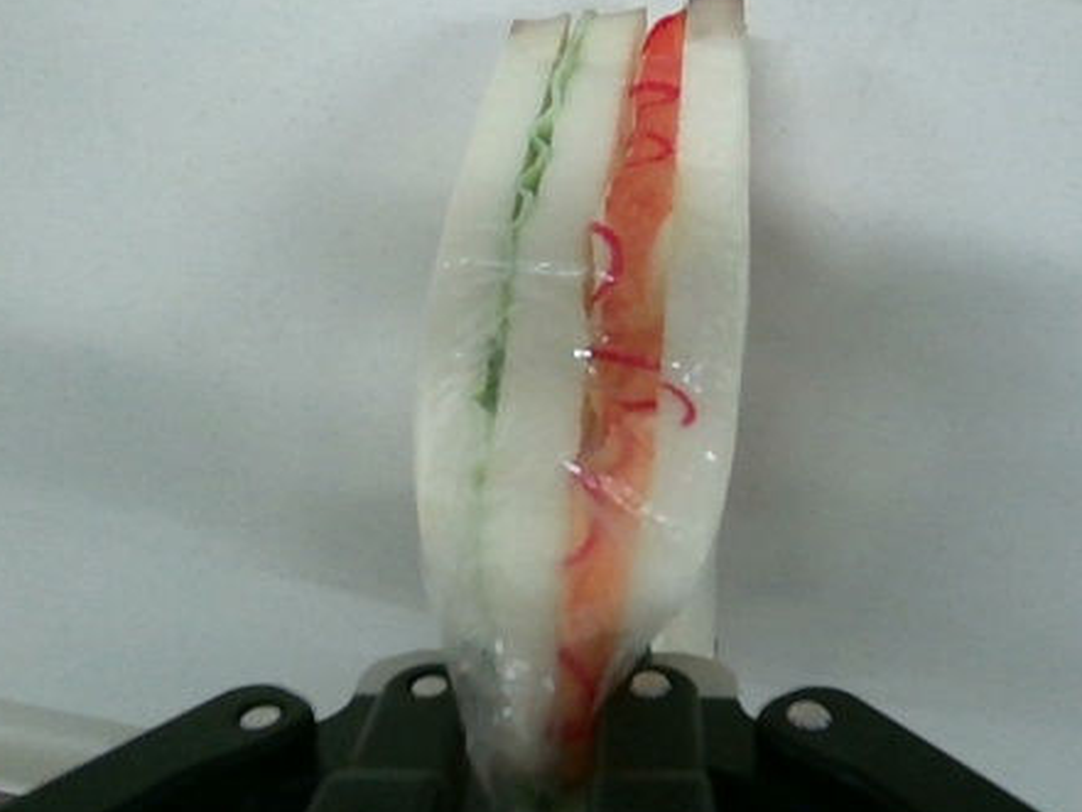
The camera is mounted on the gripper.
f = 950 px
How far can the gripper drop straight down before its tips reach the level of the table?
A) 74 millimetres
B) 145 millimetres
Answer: A
